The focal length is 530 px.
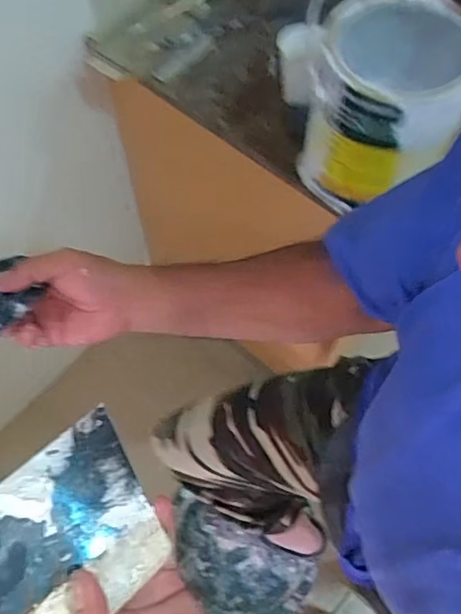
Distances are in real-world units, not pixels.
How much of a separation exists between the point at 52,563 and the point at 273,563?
32.01 inches

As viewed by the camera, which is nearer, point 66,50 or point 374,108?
point 374,108

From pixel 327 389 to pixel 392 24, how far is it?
41.7cm

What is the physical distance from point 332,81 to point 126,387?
1018 mm

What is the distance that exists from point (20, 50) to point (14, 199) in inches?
10.26

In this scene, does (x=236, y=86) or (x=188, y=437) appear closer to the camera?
(x=188, y=437)

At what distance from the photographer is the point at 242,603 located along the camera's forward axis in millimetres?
1008

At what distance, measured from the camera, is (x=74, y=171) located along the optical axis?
37.87 inches

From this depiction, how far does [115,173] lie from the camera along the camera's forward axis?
3.283 feet

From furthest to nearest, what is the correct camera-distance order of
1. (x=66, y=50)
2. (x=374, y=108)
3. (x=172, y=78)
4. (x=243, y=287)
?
(x=66, y=50)
(x=172, y=78)
(x=374, y=108)
(x=243, y=287)

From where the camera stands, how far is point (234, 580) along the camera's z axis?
1025 millimetres

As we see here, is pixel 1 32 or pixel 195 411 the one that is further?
pixel 1 32

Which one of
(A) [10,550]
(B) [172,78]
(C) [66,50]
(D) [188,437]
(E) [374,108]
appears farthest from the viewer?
(C) [66,50]

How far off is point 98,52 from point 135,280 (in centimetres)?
54.0

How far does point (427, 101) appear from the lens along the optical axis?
20.60 inches

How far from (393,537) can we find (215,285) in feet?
0.730

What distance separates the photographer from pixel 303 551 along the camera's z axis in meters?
1.008

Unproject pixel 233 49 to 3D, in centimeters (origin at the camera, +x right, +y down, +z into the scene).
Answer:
(0.5, -42.0, 85.7)

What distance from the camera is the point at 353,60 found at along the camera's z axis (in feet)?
1.992

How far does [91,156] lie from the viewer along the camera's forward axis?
0.952 m

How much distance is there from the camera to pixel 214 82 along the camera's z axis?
818 millimetres

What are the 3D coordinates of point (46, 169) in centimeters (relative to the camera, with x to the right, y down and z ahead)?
(-33.1, -24.9, 93.6)

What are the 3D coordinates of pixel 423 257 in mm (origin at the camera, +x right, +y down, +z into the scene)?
(145, -38, 413)
